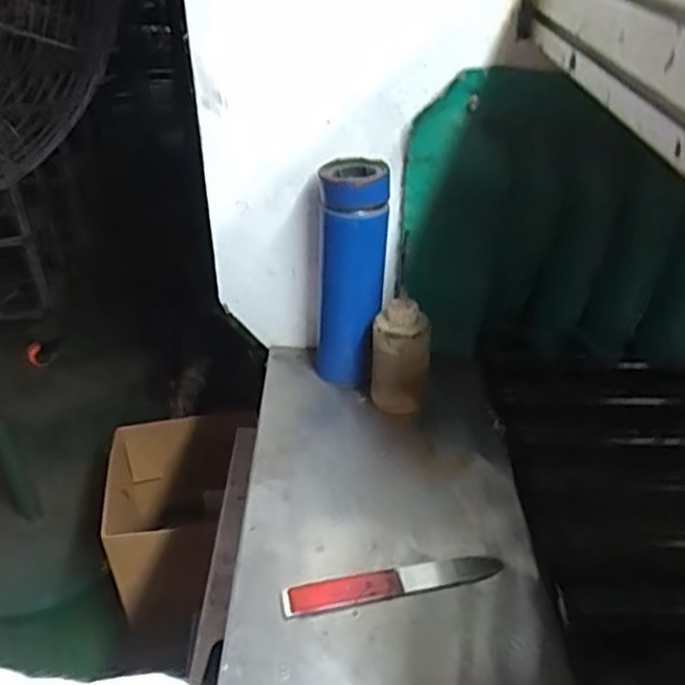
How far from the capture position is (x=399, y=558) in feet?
1.680

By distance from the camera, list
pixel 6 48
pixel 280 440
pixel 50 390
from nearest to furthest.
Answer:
pixel 280 440 → pixel 6 48 → pixel 50 390

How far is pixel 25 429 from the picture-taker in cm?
158.4

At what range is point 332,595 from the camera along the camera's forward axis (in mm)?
485

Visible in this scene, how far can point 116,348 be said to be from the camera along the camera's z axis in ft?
6.402

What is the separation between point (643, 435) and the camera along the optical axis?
687mm

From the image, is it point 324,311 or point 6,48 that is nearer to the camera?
point 324,311

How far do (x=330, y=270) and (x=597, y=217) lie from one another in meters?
0.262

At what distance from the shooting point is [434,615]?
18.67 inches

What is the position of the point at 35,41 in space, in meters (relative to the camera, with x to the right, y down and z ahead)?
(-0.375, -0.369, 0.815)

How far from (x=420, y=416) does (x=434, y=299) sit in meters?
0.117

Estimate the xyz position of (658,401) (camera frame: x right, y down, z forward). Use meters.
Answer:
(0.347, 0.065, 0.730)

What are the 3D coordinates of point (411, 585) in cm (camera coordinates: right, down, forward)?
(5.1, 18.1, 49.5)

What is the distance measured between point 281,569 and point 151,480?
79.3 centimetres

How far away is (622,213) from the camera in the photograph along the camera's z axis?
0.641 metres

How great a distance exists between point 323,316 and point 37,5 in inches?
21.35

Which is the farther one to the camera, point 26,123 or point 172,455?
point 172,455

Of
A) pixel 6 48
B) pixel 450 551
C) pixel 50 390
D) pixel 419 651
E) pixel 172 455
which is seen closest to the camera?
pixel 419 651

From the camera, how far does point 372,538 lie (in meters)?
0.528

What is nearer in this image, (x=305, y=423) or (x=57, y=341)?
(x=305, y=423)

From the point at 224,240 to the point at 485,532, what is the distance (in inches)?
15.01

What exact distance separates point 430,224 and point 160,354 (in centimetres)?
140.2

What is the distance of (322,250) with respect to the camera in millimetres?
648
